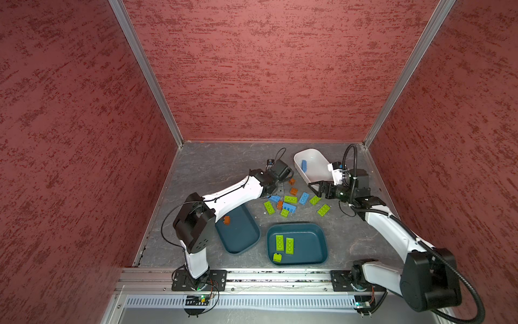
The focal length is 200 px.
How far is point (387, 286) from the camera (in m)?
0.546
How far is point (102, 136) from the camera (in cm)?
67.4
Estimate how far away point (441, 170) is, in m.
0.754
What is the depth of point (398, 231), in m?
0.499
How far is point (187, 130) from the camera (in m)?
1.218
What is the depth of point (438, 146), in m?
0.770
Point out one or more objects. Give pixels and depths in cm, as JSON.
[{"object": "green small brick", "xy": [276, 257], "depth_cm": 78.7}, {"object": "blue long brick", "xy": [304, 164], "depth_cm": 112.3}, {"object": "aluminium front rail", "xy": [139, 281], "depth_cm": 75.9}, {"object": "blue long brick", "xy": [305, 196], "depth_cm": 99.7}, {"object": "blue long brick", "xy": [290, 208], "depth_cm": 93.0}]
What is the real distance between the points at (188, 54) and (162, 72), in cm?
17.8
